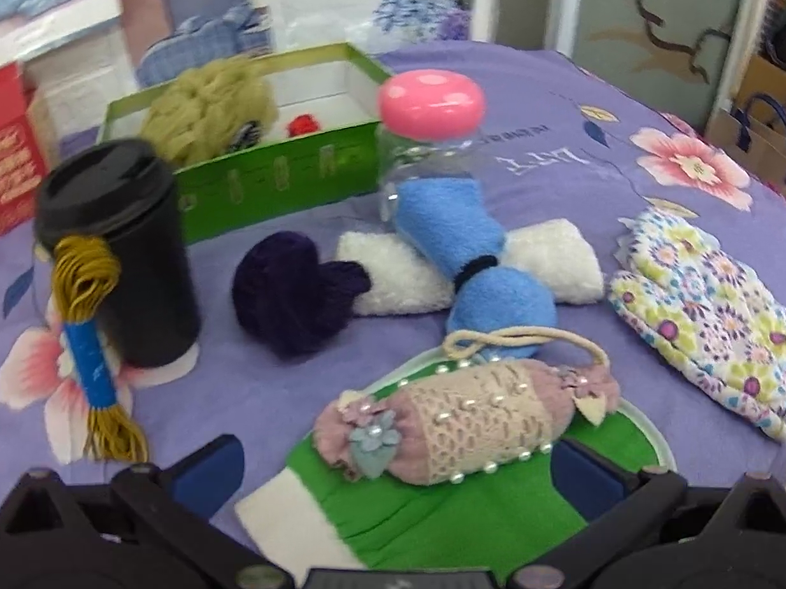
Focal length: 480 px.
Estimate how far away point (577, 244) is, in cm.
29.0
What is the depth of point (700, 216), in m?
0.385
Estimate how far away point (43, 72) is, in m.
0.364
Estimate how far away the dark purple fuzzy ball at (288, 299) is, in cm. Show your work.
Actual span ≈ 5.6 cm
Edges: (262, 342), (318, 254)
Span in pixels = √((318 - 262)² + (342 - 254)²) = 104 px
Distance = focal length · actual span / span in pixels = 480 · 5.6 / 104 = 25.8 cm
